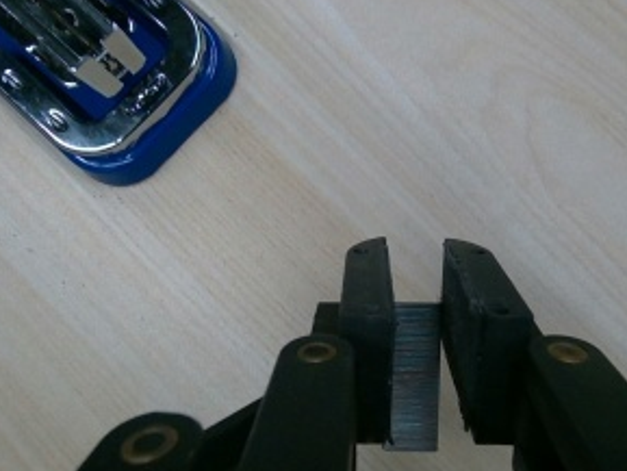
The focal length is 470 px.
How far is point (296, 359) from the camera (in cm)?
7.0
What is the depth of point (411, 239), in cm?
14.3
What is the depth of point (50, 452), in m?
0.136
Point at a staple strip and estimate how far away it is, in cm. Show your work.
Pixel: (415, 385)
Opposite edges: (409, 451), (416, 301)
Span in pixels = √((416 - 409)² + (451 - 301)²) = 150 px
Physical span ≈ 3.0 cm
Depth = focal length · physical span / span in pixels = 470 · 3.0 / 150 = 9.4 cm
